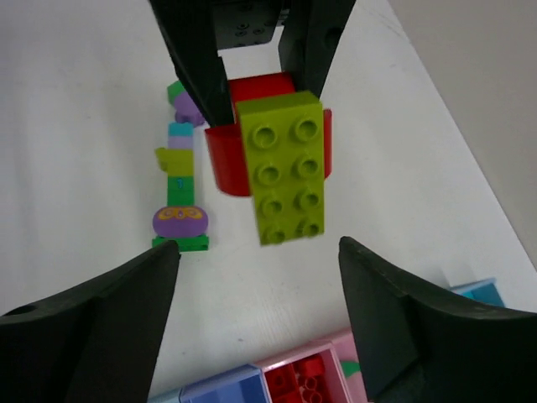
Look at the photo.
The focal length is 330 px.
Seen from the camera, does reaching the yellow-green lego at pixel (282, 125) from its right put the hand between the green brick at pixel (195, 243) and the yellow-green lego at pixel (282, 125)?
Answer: no
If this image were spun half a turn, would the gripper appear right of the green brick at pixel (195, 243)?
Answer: no
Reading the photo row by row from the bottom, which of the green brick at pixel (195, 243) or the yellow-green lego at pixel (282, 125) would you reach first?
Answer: the green brick
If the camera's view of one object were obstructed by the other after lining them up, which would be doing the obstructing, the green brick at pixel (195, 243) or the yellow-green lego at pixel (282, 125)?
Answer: the yellow-green lego
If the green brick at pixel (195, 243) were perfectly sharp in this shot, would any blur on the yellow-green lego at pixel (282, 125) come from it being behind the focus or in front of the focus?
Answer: in front of the focus
